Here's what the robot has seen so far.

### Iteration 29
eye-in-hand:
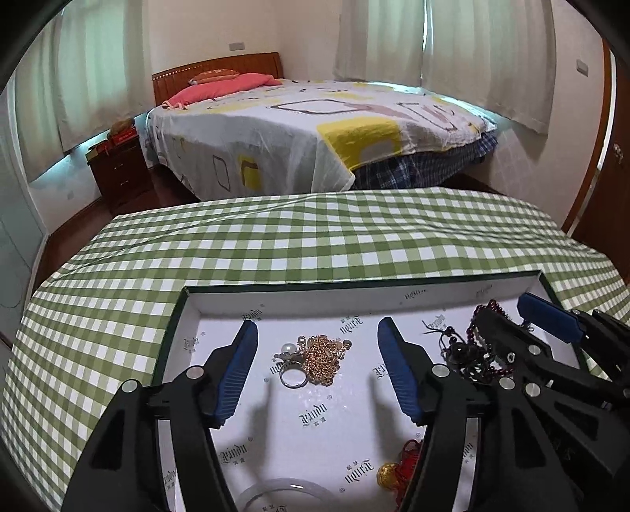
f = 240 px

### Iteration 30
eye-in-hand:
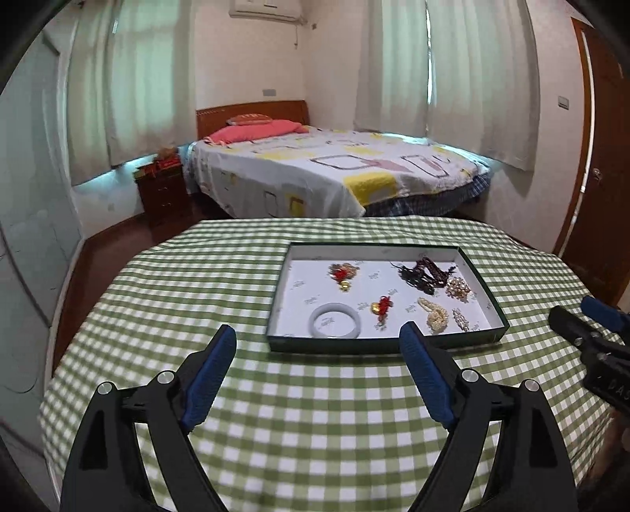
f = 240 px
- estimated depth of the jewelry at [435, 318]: 299 millimeters
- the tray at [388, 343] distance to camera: 260 millimeters
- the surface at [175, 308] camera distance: 342 millimeters
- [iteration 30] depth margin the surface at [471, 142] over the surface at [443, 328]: 996 millimeters
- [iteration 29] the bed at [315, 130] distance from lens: 347 millimeters
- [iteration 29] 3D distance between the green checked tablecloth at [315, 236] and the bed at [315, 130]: 207 millimeters
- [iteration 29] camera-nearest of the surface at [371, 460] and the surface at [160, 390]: the surface at [160, 390]
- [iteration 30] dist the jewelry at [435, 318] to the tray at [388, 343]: 91 millimeters
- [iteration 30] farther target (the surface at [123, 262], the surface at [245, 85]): the surface at [245, 85]
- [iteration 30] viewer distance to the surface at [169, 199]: 1779 millimeters
